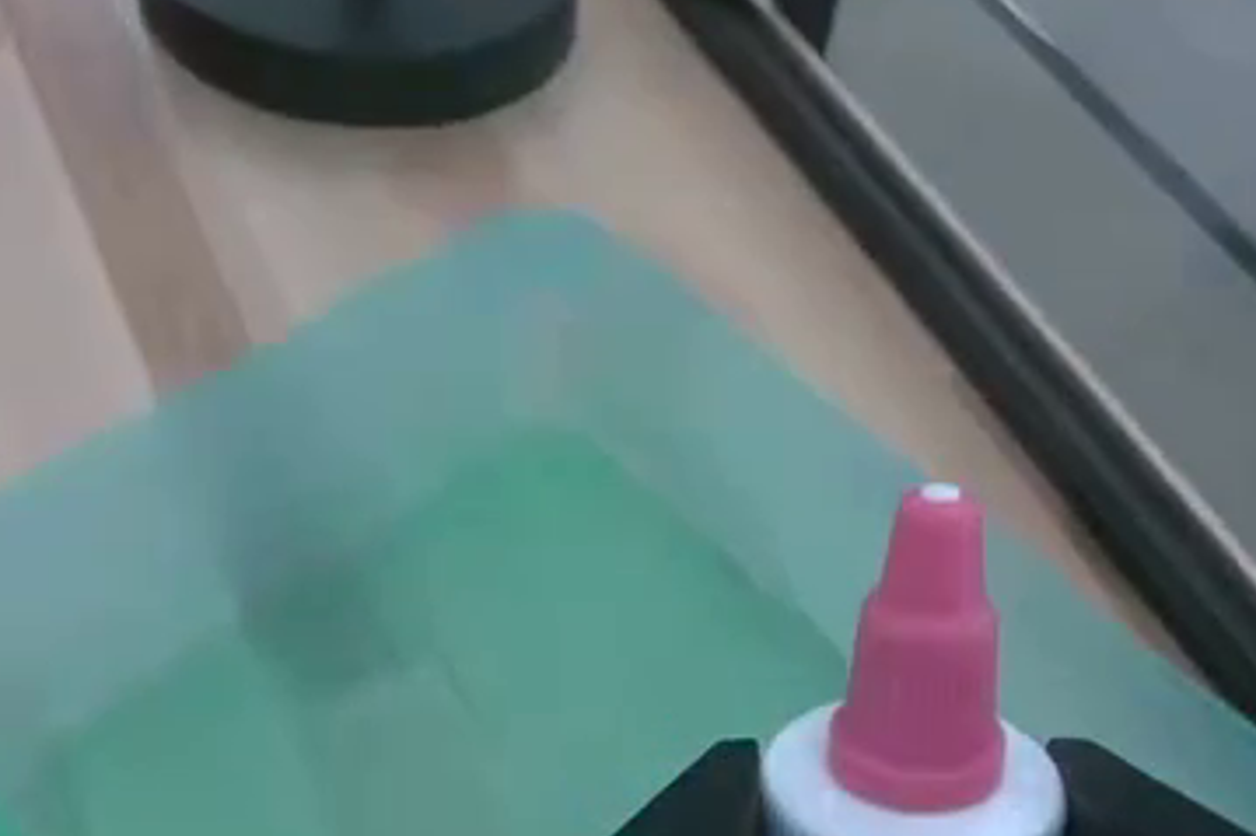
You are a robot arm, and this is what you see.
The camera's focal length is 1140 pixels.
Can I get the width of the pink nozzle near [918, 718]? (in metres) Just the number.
0.011
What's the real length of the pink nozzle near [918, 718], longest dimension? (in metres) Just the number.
0.025
